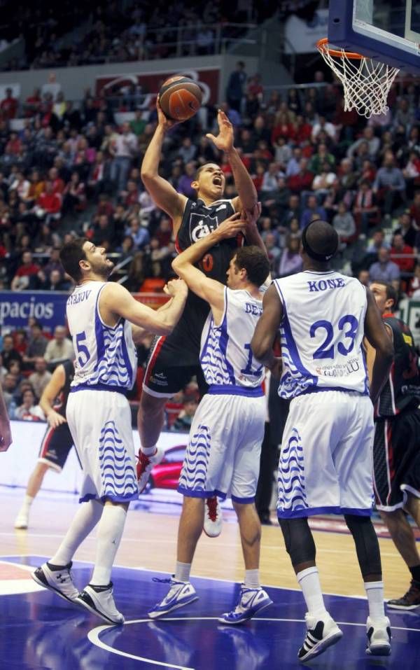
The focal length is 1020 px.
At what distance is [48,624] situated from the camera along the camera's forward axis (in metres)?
5.78

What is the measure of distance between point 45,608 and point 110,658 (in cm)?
140

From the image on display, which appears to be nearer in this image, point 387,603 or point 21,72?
point 387,603

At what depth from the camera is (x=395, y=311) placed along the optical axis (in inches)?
556

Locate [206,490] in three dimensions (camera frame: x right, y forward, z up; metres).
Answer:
(-0.02, 6.14, -0.93)

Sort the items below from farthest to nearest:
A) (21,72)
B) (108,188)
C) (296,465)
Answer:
(21,72)
(108,188)
(296,465)

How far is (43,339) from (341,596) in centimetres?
1000

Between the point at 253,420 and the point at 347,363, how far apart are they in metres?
1.03

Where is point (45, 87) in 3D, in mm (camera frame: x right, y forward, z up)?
(-4076, 25297, 6110)

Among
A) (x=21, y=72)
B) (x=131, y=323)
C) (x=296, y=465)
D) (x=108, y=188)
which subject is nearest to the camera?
(x=296, y=465)

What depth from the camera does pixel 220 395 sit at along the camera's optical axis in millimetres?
6234

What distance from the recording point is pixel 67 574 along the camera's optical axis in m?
6.27

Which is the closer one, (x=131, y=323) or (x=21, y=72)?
(x=131, y=323)

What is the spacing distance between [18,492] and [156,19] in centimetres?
1474

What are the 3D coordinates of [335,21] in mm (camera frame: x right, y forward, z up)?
(754, 6141, 1882)

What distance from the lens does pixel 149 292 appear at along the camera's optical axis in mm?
16219

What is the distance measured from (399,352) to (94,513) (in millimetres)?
2321

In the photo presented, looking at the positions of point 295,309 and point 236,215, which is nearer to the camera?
point 295,309

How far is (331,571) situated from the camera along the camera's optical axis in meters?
8.44

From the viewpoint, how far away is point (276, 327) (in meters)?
5.41

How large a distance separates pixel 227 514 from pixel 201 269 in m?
6.14

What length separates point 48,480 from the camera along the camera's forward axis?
44.7ft

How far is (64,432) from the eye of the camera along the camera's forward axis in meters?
10.6
